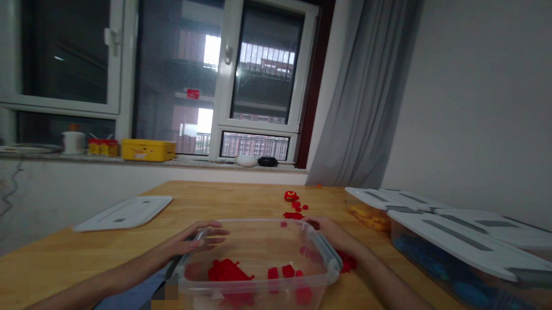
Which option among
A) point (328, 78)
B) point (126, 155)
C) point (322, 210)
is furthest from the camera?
point (328, 78)

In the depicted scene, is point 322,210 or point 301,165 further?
point 301,165

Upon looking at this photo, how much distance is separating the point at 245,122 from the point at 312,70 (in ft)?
2.198

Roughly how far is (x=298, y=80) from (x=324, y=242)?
1228 mm

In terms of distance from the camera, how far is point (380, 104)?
923mm

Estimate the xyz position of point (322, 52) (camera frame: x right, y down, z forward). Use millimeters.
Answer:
(310, -916, 949)

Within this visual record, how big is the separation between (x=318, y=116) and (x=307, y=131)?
15.4cm

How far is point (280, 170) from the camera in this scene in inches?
39.04

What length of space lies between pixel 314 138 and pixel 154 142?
943mm

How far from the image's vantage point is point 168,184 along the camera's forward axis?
31.03 inches

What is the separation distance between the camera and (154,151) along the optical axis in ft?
2.675

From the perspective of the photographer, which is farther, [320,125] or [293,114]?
[293,114]

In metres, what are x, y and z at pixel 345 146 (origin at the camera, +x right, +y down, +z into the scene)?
(0.467, -0.082, 0.972)

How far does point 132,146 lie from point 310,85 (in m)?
1.203

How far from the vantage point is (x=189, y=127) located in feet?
25.401

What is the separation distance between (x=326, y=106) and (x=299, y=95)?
0.264m

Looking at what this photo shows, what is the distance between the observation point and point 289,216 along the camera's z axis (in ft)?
1.815

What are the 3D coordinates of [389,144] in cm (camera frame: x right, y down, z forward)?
(77.7, -10.1, 98.6)

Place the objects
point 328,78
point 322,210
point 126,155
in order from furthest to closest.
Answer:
point 328,78 > point 126,155 > point 322,210

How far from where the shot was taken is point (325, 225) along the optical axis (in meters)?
0.352

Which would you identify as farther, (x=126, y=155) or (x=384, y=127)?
(x=384, y=127)

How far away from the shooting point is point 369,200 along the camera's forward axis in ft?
1.751

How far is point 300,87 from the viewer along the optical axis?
3.447 ft
